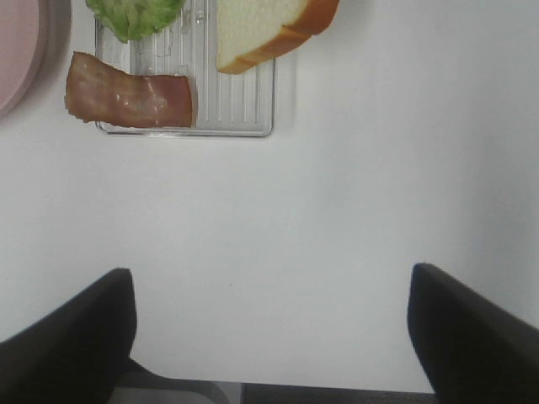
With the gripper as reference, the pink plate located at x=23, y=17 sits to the left.
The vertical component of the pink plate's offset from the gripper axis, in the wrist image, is 0.078m up.
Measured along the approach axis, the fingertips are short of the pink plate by 0.278m.
